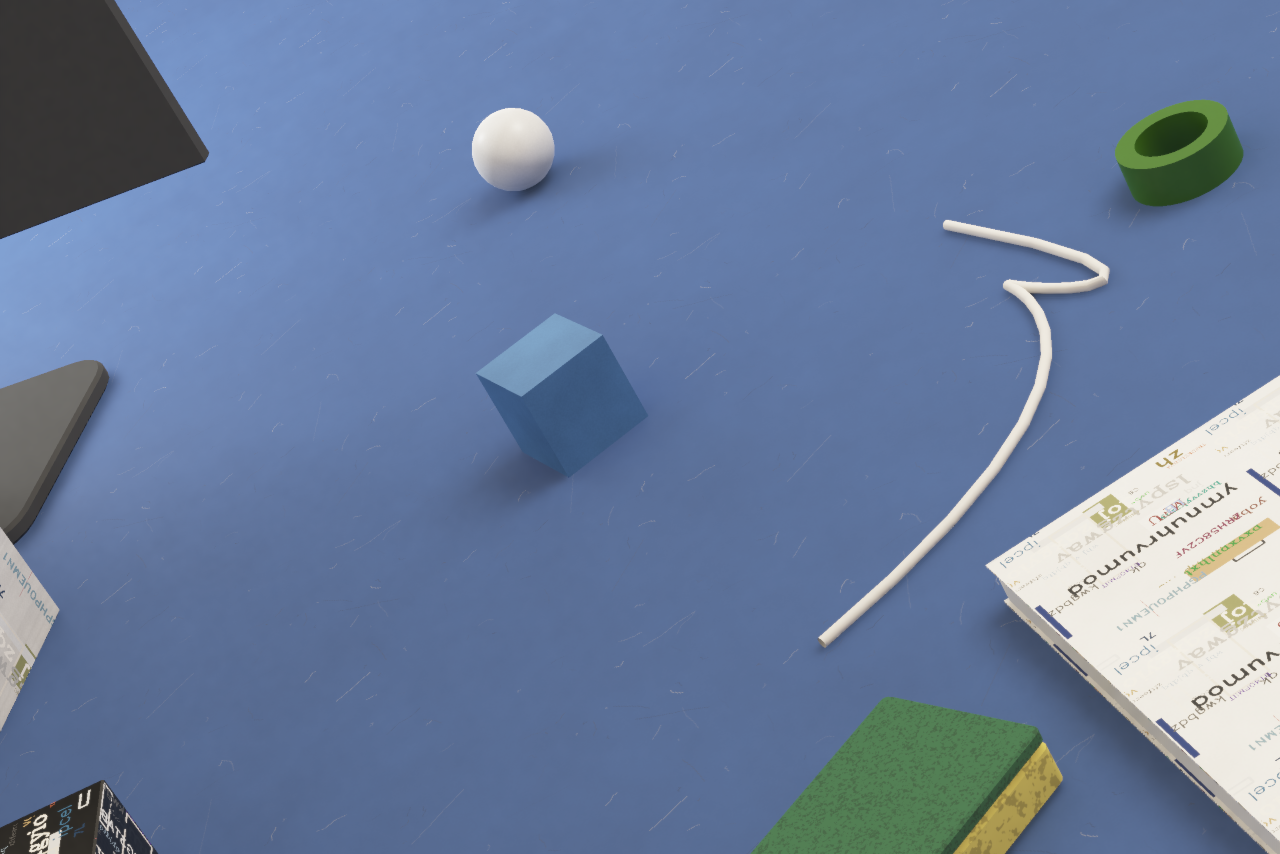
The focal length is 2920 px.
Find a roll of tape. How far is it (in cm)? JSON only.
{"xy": [1179, 153], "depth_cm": 119.2}
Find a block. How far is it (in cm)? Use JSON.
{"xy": [562, 394], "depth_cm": 123.6}
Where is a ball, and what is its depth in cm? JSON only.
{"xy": [513, 149], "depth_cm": 148.7}
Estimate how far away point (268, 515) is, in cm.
134.9
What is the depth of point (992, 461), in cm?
109.9
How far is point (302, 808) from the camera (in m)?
1.13
